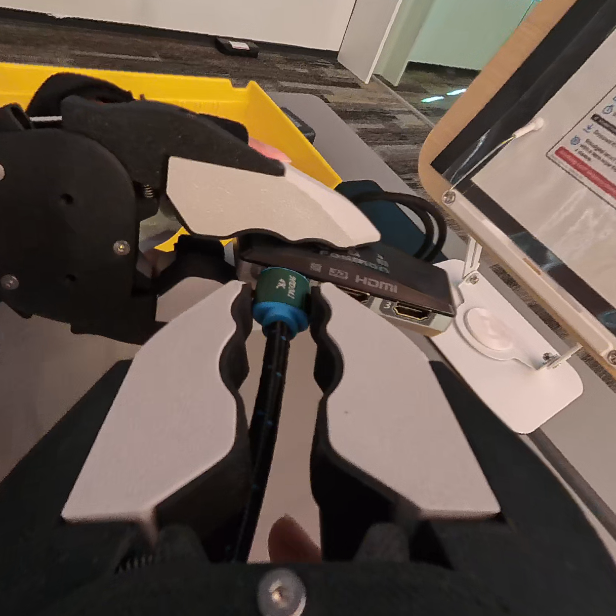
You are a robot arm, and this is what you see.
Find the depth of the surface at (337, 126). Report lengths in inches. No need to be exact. 30 in
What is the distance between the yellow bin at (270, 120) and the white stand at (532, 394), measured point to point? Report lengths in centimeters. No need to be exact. 44 cm
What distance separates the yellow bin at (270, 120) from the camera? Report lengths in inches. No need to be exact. 20 in
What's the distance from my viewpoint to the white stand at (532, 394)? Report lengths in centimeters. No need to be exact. 47 cm
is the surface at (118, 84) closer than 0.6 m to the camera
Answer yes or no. yes
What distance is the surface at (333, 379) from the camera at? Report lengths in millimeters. 95 mm
